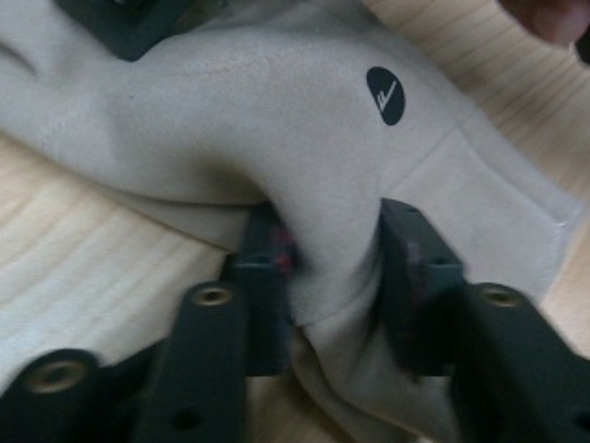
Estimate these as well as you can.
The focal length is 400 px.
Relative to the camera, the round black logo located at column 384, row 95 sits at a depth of 103 mm.
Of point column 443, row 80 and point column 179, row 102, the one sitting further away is point column 443, row 80.
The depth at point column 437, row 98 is 124 mm.
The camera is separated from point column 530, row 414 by 49 mm.
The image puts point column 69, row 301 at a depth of 98 mm.
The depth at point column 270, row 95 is 90 mm.
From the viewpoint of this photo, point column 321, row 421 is 86 mm away.
